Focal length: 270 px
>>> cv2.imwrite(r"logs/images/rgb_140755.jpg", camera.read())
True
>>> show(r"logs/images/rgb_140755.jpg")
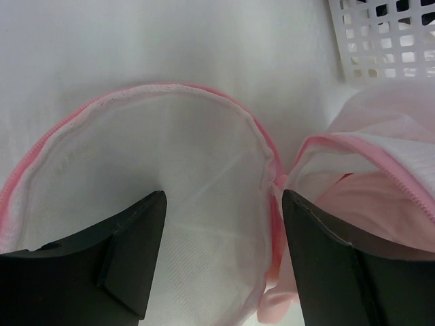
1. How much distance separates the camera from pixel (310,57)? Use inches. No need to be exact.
8 inches
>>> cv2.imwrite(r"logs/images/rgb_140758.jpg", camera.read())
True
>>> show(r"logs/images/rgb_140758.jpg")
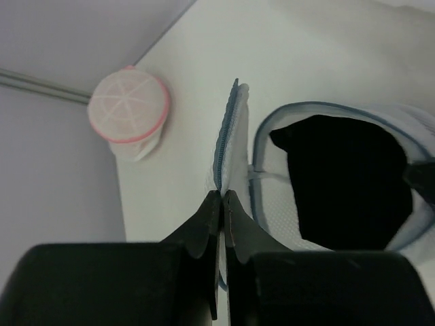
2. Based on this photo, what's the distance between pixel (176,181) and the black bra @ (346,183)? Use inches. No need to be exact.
12 inches
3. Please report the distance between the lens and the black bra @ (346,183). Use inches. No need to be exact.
12 inches
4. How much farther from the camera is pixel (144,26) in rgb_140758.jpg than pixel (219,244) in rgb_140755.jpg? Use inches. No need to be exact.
16 inches
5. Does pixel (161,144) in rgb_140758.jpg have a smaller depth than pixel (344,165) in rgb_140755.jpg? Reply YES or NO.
NO
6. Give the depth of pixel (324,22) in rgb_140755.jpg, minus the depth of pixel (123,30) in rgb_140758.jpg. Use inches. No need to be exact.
-15 inches
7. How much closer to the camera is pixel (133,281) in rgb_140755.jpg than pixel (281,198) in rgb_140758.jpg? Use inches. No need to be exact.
10 inches
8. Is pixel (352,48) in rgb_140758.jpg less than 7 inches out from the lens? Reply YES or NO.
NO
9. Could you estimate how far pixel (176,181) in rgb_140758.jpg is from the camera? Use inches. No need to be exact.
20 inches
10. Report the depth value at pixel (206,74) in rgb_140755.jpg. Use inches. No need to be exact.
6 inches
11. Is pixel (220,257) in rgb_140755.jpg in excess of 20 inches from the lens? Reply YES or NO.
NO
